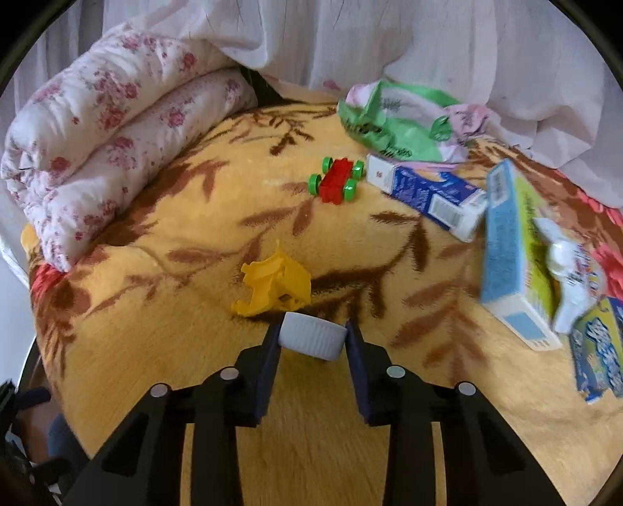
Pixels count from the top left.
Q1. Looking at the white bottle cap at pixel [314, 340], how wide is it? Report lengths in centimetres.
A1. About 1.7 centimetres, judging by the image.

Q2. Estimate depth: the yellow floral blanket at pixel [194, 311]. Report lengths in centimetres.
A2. The depth is 14.6 centimetres.

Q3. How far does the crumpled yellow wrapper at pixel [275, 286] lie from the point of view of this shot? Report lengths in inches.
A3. I'd estimate 5.6 inches.

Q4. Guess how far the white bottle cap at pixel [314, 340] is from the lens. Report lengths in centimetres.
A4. The camera is 10.2 centimetres from the white bottle cap at pixel [314, 340].

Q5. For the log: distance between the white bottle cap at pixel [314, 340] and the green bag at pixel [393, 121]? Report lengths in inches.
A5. About 6.8 inches.

